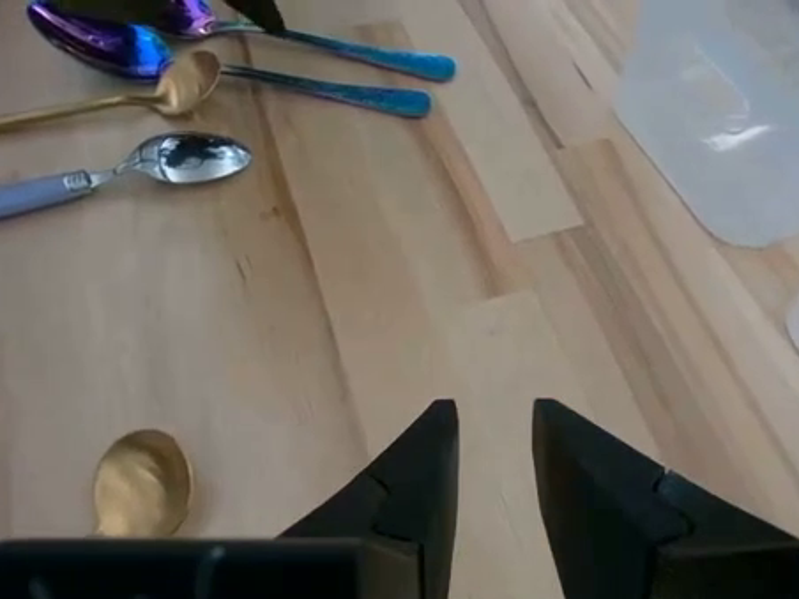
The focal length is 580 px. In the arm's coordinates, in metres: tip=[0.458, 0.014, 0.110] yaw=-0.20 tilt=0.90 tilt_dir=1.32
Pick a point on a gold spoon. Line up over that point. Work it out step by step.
Gold spoon: pixel (144, 474)
Spot straight below the gripper: (453, 537)
Error right in the image ~ -0.107 m
Error up in the image ~ 0.014 m
Image right, in the arm's axes = (cos(yaw), sin(yaw)) = (cos(-0.20), sin(-0.20)) = (0.980, -0.199)
Image up, in the arm's axes = (-sin(yaw), cos(yaw)) = (0.199, 0.980)
Move = error right * image right + error up * image up = -0.107 * (0.980, -0.199) + 0.014 * (0.199, 0.980) = (-0.102, 0.035) m
New position = tip + move = (0.458, 0.014) + (-0.102, 0.035) = (0.356, 0.049) m
Distance to move = sqrt((-0.102)**2 + 0.035**2) = 0.108 m
Lined up before moving (within 0.02 m)? 0.108 >= 0.02, so no
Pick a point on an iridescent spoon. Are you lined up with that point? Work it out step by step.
Iridescent spoon: pixel (124, 50)
Spot straight below the gripper: (453, 537)
Error right in the image ~ -0.168 m
Error up in the image ~ 0.222 m
Image right, in the arm's axes = (cos(yaw), sin(yaw)) = (cos(-0.20), sin(-0.20)) = (0.980, -0.199)
Image up, in the arm's axes = (-sin(yaw), cos(yaw)) = (0.199, 0.980)
Move = error right * image right + error up * image up = -0.168 * (0.980, -0.199) + 0.222 * (0.199, 0.980) = (-0.120, 0.251) m
New position = tip + move = (0.458, 0.014) + (-0.120, 0.251) = (0.338, 0.265) m
Distance to move = sqrt((-0.120)**2 + 0.251**2) = 0.278 m
Lined up (within 0.02 m)? 0.278 >= 0.02, so no
